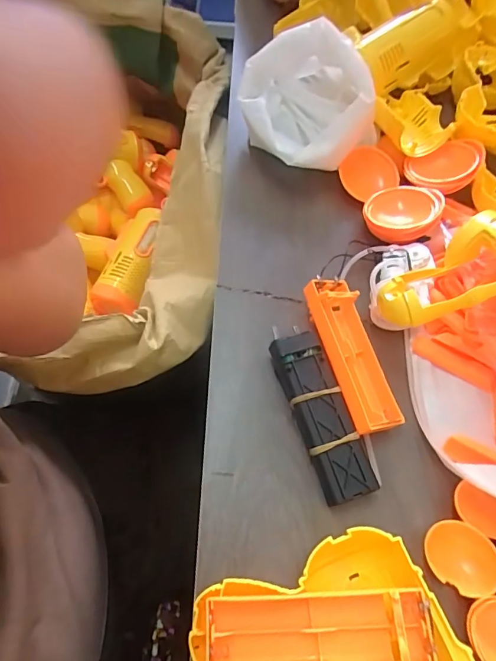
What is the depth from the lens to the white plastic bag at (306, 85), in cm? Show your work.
Edges: (324, 17), (324, 171)
Actual size across the view ≈ 13.7 cm
Size in pixels = 171 - 17 = 154 px
Focal length ≈ 440 px
Depth = focal length × actual size / size in pixels = 440 × 13.7 / 154 = 39.1 cm
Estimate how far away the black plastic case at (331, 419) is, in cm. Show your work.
Edges: (290, 335), (355, 498)
Actual size across the view ≈ 11.4 cm
Size in pixels = √((355 - 290)² + (498 - 335)²) = 175 px
Depth = focal length × actual size / size in pixels = 440 × 11.4 / 175 = 28.7 cm
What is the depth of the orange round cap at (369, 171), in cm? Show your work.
Edges: (341, 184), (392, 159)
Actual size across the view ≈ 5.0 cm
Size in pixels = √((392 - 341)² + (184 - 159)²) = 57 px
Depth = focal length × actual size / size in pixels = 440 × 5.0 / 57 = 38.6 cm
